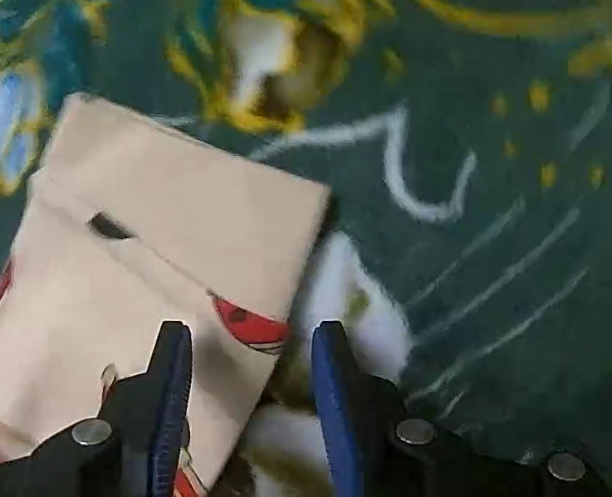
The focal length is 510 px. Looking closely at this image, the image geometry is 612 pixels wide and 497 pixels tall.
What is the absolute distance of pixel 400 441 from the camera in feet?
0.256

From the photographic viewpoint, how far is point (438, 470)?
0.229ft

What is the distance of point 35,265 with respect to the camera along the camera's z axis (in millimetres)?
158

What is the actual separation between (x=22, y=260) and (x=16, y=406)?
0.176 ft

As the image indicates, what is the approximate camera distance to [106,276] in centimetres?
14.2

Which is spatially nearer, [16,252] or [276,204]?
[276,204]

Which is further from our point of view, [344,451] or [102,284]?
[102,284]

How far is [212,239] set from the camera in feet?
0.420

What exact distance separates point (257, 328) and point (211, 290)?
1.6 centimetres

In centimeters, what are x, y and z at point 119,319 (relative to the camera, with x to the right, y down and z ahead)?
(-5.2, 2.1, 13.8)

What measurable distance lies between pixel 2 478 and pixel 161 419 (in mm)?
29

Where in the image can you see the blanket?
[582, 176]

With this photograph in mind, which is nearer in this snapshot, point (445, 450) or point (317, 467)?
point (445, 450)

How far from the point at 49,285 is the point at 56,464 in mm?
102

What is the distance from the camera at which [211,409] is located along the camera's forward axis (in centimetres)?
12.4

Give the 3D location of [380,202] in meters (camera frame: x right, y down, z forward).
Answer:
(0.016, -0.010, 0.112)

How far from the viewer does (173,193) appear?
13.4 cm

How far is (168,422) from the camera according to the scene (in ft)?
0.275
